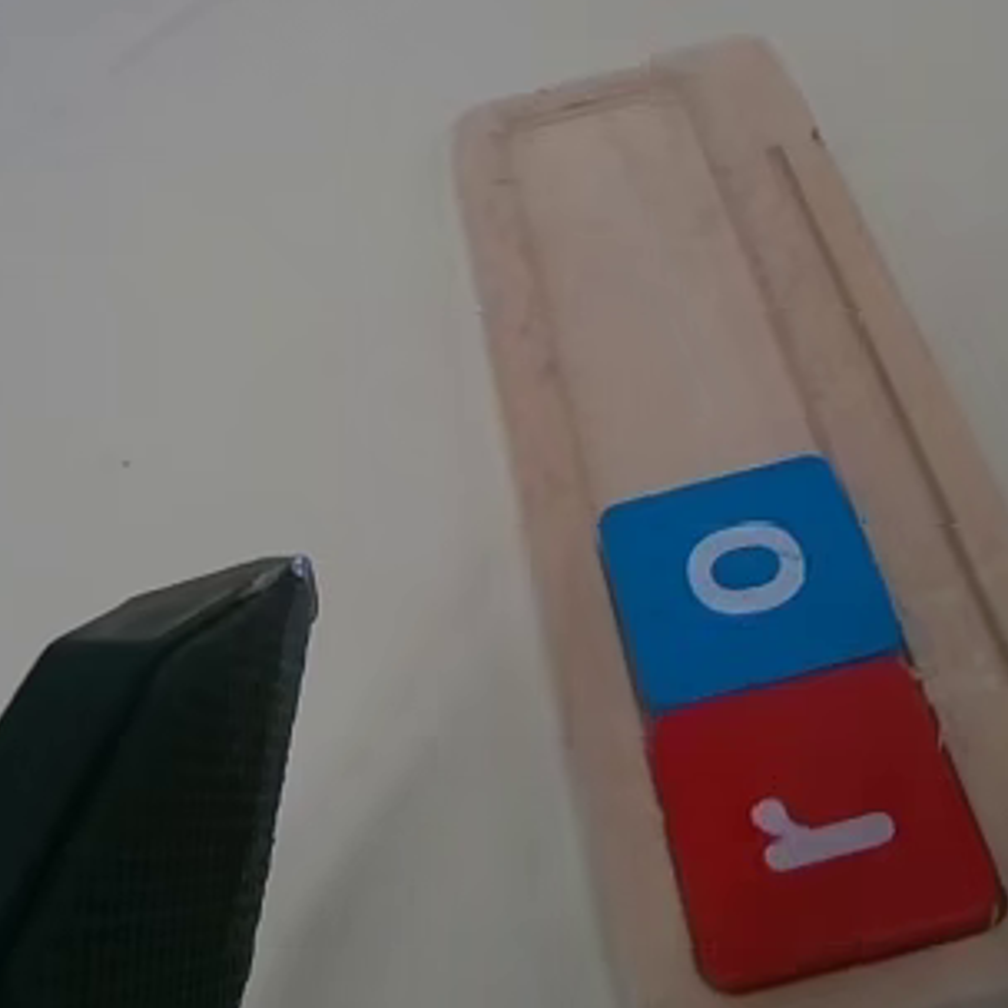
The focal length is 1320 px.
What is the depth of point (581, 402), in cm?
18.8
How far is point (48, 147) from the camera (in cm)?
25.7
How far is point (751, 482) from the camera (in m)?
0.162
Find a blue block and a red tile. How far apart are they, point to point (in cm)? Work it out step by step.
Blue block: pixel (741, 578), depth ~ 15.1 cm
Red tile: pixel (823, 837), depth ~ 13.0 cm
Difference in the image plane ~ 2.5 cm
Depth difference = 15.1 - 13.0 = 2.1 cm
Distance = sqrt(difference in the image plane**2 + depth difference**2) = sqrt(2.5**2 + 2.1**2) = 3.3 cm
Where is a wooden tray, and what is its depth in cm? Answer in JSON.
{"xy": [697, 319], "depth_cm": 19.6}
